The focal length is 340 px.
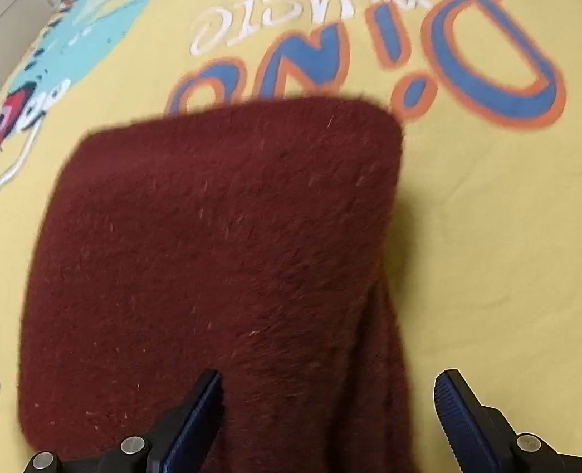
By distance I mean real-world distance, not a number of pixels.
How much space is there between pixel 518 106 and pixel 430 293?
16.6cm

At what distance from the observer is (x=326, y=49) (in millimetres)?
276

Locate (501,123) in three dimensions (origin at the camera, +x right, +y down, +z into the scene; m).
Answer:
(0.146, -0.086, 0.203)

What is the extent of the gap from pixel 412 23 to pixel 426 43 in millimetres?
41

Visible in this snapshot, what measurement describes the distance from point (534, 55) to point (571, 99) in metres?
0.061

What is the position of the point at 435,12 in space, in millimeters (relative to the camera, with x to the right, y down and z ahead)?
(138, -241, 280)

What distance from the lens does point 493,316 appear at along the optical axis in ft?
0.533

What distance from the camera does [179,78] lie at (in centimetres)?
32.3

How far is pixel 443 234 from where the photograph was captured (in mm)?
187

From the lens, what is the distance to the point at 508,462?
51 millimetres

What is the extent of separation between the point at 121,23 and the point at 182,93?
38.6 centimetres

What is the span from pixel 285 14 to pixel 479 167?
0.273 m

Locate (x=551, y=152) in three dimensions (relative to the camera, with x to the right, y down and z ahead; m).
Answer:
(0.179, -0.066, 0.186)

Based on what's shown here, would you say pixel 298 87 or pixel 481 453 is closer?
pixel 481 453

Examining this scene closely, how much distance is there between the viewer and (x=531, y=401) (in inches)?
5.46

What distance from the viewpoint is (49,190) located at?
1.080 feet

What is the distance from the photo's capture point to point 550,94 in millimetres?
206

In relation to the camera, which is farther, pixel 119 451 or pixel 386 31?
pixel 386 31

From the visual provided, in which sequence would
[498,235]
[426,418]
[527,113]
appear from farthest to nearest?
[527,113]
[498,235]
[426,418]

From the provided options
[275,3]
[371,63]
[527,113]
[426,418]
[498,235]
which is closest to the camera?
[426,418]

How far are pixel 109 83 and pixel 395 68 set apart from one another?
358mm

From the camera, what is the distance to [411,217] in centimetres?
19.6

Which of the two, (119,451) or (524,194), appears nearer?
(119,451)
